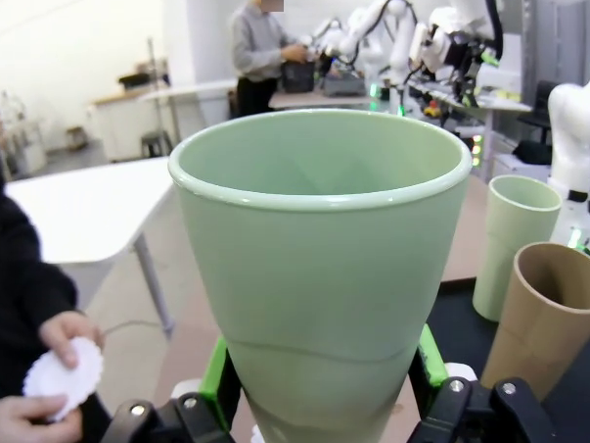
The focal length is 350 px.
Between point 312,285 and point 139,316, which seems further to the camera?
point 139,316

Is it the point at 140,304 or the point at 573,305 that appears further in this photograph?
the point at 140,304

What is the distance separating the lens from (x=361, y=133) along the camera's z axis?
0.118 m

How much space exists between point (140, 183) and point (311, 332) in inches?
36.12

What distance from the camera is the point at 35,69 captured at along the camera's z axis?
365.1 centimetres

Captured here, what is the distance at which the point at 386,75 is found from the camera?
8.066ft

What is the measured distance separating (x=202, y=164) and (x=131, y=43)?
467.3 centimetres

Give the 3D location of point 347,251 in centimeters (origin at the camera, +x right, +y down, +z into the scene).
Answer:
(0.9, 0.5, 6.3)

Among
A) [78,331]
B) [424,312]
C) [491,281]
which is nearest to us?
[424,312]

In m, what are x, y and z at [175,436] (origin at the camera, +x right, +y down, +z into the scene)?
(-0.033, 0.060, 0.083)

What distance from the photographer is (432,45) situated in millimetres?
606

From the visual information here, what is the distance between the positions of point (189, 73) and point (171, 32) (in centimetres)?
46.3

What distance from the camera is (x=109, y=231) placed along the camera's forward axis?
66.1cm

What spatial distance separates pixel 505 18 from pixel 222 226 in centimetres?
486.5

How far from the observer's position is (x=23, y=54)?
3515 mm

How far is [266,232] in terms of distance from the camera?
63mm

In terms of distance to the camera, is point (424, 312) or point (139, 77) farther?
point (139, 77)

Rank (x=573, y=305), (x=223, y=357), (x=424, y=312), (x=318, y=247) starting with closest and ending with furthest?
(x=318, y=247)
(x=424, y=312)
(x=223, y=357)
(x=573, y=305)

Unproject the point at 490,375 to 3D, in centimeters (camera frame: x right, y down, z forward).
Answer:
(16.7, 13.1, 25.3)

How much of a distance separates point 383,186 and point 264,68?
1947 mm

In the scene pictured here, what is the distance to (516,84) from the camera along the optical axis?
1699 millimetres

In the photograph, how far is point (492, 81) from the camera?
1.801m

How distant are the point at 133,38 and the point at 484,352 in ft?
15.350
